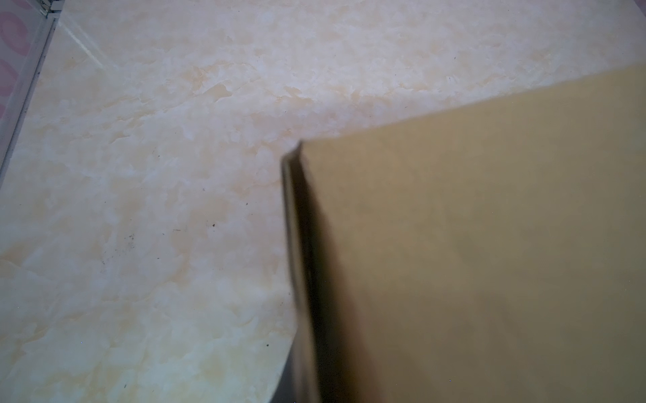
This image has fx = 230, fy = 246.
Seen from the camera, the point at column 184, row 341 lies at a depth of 24.6cm.
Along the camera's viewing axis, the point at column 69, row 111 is 32.5cm out.
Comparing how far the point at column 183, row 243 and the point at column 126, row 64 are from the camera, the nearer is the point at column 183, row 243.
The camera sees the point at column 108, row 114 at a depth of 32.7cm.
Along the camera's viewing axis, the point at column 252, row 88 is 35.3cm out.
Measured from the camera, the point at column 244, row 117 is 33.6cm away.
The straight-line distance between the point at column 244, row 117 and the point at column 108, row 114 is 19.4cm.
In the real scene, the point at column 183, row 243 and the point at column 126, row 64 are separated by 29.5cm, point to point.
